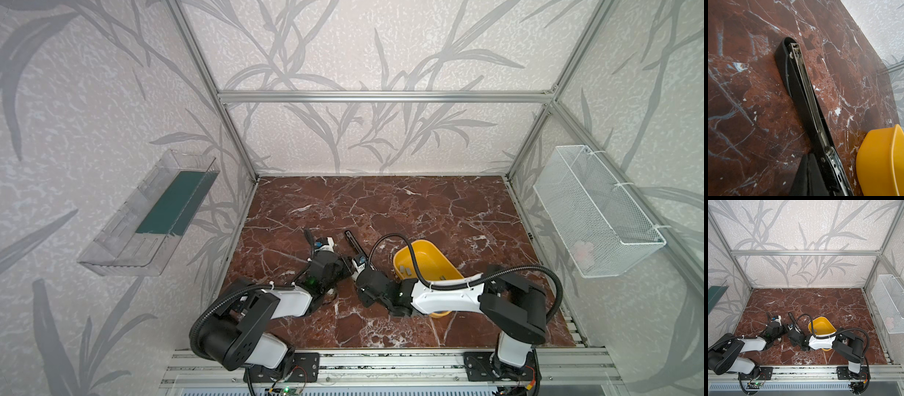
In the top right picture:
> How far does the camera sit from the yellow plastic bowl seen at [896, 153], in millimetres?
276 millimeters
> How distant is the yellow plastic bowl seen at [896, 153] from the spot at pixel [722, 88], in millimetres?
379 millimeters
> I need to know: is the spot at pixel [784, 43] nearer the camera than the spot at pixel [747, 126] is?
nope
